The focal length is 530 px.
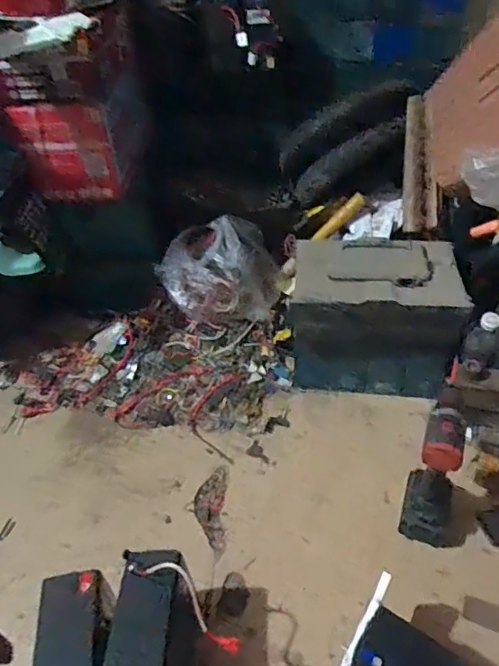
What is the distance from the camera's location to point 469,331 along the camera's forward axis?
94.2 cm

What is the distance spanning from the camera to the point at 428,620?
0.802 metres

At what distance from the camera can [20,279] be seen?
106.3cm

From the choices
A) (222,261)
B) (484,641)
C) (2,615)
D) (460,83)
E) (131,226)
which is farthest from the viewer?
(131,226)

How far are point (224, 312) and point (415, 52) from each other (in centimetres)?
81.1

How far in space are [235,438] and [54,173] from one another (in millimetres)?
648

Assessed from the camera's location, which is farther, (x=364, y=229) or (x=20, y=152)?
(x=364, y=229)

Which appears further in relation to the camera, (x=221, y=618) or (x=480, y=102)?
(x=480, y=102)

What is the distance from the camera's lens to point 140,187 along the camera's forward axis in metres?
1.277

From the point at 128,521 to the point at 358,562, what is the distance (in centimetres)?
40.4

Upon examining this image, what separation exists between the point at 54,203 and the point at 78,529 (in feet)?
2.078

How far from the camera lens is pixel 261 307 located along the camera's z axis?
1.225 metres

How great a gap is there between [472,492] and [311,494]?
290mm

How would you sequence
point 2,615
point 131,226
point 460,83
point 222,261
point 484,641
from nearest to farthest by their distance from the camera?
point 484,641, point 2,615, point 460,83, point 222,261, point 131,226

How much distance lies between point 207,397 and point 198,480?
0.190 metres

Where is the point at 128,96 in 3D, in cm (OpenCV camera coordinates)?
(-27.4, -53.5, 117.6)

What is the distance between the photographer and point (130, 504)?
0.985 metres

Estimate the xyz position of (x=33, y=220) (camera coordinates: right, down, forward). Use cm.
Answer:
(-42.4, -22.2, 103.9)

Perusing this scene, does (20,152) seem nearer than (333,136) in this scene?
Yes

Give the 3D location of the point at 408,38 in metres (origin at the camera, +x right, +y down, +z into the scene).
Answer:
(0.394, -0.730, 1.257)

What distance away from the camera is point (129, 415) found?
1.114m

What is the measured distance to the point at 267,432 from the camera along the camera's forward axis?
107.0 centimetres

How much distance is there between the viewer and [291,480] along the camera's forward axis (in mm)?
994
